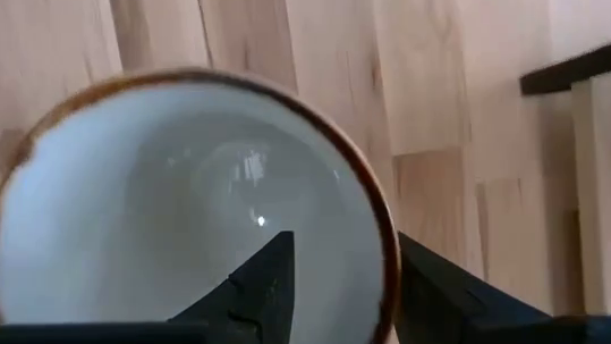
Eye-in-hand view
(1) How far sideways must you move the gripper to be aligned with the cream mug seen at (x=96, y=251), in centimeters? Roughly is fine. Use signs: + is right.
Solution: -7
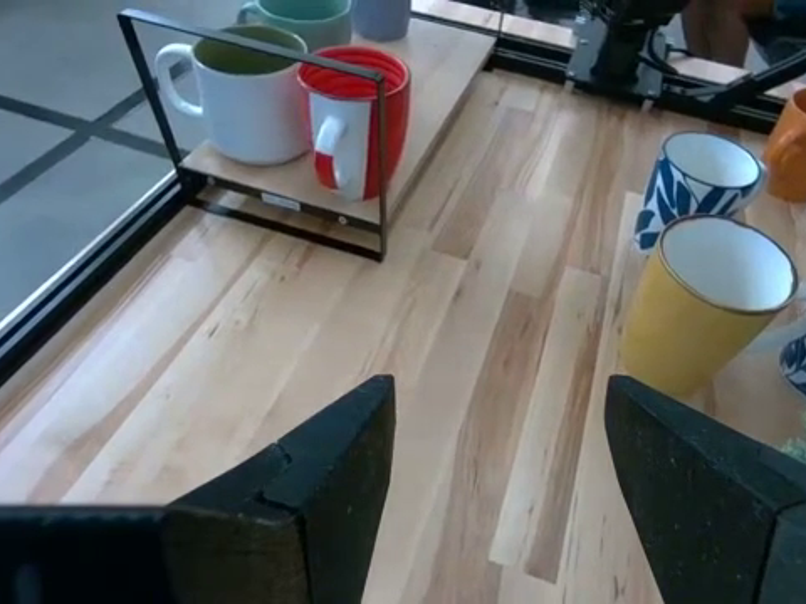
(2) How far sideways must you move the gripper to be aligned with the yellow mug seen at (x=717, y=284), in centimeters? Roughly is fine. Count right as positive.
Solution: +18
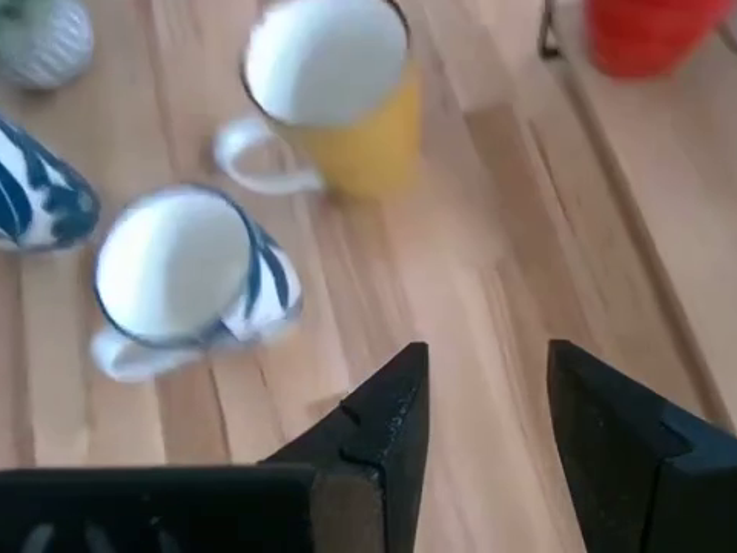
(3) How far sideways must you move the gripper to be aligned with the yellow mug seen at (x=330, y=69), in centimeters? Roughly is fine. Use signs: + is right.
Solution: -7
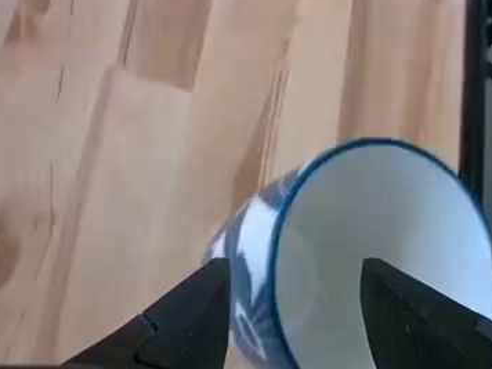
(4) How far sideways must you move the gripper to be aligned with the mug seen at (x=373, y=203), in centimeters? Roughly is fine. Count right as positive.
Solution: +3
